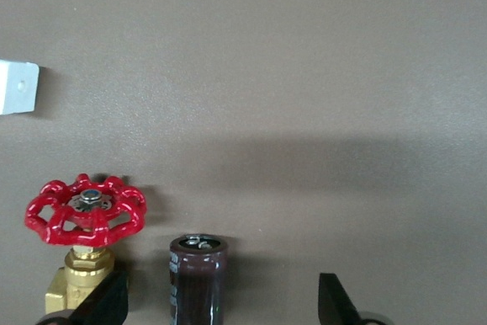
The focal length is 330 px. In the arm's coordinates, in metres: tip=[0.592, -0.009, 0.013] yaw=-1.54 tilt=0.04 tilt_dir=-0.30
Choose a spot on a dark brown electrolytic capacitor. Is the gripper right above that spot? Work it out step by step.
Dark brown electrolytic capacitor: pixel (197, 299)
Where the gripper would land: (222, 291)
Error right in the picture ~ -0.011 m
Error up in the picture ~ -0.001 m
Picture right, in the arm's axes = (cos(yaw), sin(yaw)) = (cos(-1.54), sin(-1.54)) = (0.031, -1.000)
Picture up, in the arm's axes = (-sin(yaw), cos(yaw)) = (1.000, 0.031)
Move = error right * picture right + error up * picture up = -0.011 * (0.031, -1.000) + (-0.001) * (1.000, 0.031) = (-0.001, 0.011) m
Target = tip + move = (0.592, -0.009) + (-0.001, 0.011) = (0.591, 0.002) m
Length of the move = sqrt((-0.001)**2 + 0.011**2) = 0.011 m
Lined up (within 0.02 m)? 0.011 < 0.02, so yes
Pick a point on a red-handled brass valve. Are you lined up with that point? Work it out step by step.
Red-handled brass valve: pixel (84, 212)
Where the gripper would land: (222, 291)
Error right in the picture ~ -0.058 m
Error up in the picture ~ 0.045 m
Picture right, in the arm's axes = (cos(yaw), sin(yaw)) = (cos(-1.54), sin(-1.54)) = (0.031, -1.000)
Picture up, in the arm's axes = (-sin(yaw), cos(yaw)) = (1.000, 0.031)
Move = error right * picture right + error up * picture up = -0.058 * (0.031, -1.000) + 0.045 * (1.000, 0.031) = (0.043, 0.059) m
Target = tip + move = (0.592, -0.009) + (0.043, 0.059) = (0.635, 0.050) m
Length of the move = sqrt(0.043**2 + 0.059**2) = 0.073 m
Lined up (within 0.02 m)? 0.073 >= 0.02, so no
